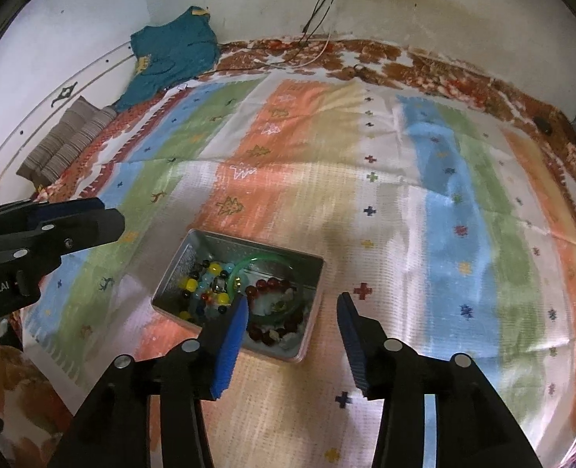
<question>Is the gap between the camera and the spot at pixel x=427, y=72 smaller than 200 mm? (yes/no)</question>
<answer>No</answer>
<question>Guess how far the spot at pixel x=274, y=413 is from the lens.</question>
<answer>About 174 mm</answer>
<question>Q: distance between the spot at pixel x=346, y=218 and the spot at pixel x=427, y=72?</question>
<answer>About 716 mm</answer>
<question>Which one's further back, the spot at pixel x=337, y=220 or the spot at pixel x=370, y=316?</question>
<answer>The spot at pixel x=337, y=220</answer>
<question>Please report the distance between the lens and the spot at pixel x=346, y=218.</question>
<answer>About 302 mm</answer>
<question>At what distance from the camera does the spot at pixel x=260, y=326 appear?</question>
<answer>About 229 mm</answer>
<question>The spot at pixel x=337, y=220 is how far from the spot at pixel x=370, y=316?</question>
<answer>About 130 mm</answer>
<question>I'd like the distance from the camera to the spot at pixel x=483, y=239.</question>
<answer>About 261 mm</answer>
